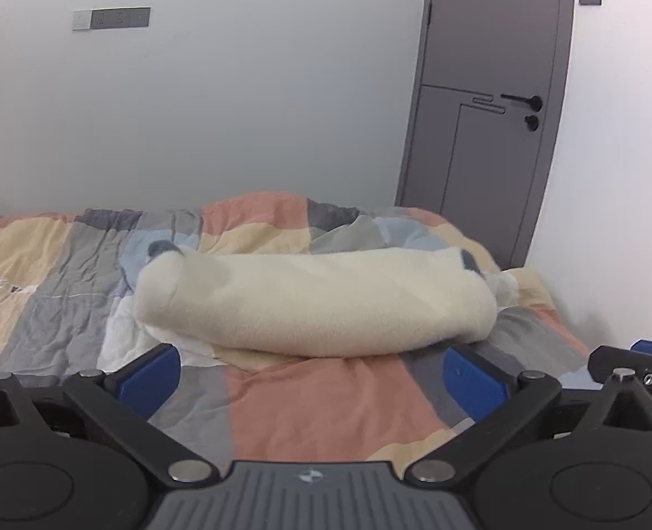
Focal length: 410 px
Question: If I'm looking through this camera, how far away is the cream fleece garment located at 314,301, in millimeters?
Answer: about 492 mm

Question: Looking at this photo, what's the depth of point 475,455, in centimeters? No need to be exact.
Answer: about 7 cm

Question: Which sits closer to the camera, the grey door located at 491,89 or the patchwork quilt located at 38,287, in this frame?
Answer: the patchwork quilt

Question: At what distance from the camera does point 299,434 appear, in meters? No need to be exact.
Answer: about 0.39 m

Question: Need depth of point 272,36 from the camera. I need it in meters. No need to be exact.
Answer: about 1.57 m

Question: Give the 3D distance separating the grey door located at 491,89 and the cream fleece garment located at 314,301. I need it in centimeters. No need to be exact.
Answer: about 122 cm

